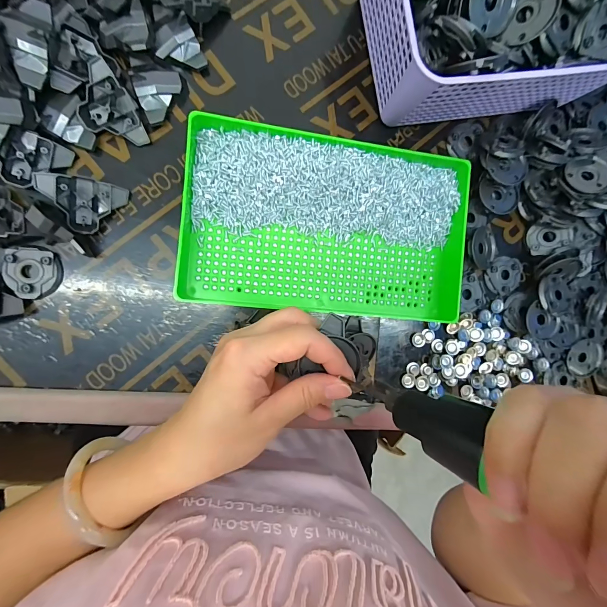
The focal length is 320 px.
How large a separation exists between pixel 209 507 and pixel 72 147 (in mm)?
302

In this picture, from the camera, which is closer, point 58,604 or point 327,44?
point 58,604

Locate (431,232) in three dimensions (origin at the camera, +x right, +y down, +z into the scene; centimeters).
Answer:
(12.2, -6.7, 30.1)

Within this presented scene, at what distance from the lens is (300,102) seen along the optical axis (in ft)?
0.975

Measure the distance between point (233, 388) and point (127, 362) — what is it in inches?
5.85

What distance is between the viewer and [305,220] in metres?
0.281

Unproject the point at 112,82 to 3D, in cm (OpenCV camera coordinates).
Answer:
(-14.9, -17.3, 24.8)

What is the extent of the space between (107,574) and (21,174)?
0.290 metres

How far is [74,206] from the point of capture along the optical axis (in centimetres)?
25.8

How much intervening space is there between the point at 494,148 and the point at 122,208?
34.5cm

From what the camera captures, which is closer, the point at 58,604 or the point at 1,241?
the point at 58,604

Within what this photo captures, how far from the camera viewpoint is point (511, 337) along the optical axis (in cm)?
33.6

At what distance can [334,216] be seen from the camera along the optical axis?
0.281 meters

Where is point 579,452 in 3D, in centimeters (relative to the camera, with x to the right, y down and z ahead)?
(8.0, 4.3, 9.2)

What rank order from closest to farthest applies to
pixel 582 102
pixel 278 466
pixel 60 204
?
pixel 60 204, pixel 278 466, pixel 582 102

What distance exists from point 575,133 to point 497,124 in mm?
77

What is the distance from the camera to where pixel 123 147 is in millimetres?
272

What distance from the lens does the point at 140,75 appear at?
10.06 inches

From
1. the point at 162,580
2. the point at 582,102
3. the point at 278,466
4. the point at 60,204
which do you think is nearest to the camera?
the point at 162,580

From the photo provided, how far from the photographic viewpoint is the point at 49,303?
26.5 centimetres

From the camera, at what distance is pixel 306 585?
0.630 ft

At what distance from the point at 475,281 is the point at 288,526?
10.91 inches

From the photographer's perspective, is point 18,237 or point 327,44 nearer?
point 18,237
